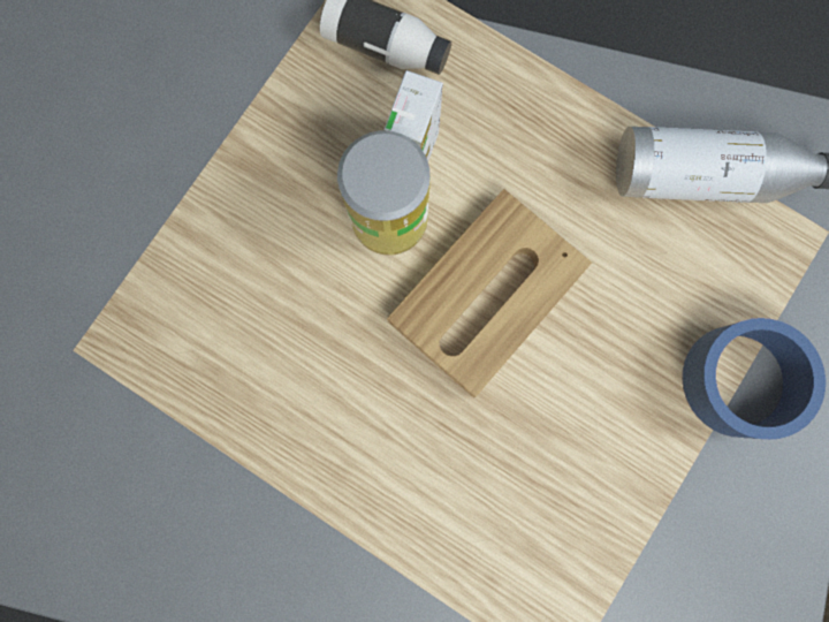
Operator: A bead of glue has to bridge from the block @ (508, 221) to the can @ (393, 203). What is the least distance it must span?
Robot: 26 mm
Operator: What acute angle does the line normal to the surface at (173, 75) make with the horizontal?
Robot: 90 deg
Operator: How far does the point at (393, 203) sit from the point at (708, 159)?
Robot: 263 mm
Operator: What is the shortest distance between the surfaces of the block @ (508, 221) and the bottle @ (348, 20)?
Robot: 117 mm
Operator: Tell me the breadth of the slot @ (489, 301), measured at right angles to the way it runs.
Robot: 22 mm
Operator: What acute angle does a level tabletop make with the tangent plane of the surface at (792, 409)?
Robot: 90 deg
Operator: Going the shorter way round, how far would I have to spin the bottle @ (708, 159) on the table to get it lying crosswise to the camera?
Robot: 3 deg
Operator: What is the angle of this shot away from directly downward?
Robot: 8 deg
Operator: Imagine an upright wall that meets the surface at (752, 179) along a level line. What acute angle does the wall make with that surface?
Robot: 51 deg
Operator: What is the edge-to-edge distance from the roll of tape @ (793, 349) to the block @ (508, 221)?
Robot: 111 mm
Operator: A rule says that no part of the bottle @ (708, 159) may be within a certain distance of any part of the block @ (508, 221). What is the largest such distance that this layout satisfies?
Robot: 61 mm
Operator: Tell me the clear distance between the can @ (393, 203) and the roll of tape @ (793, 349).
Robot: 246 mm
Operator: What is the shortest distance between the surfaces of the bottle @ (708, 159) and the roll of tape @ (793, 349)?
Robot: 101 mm
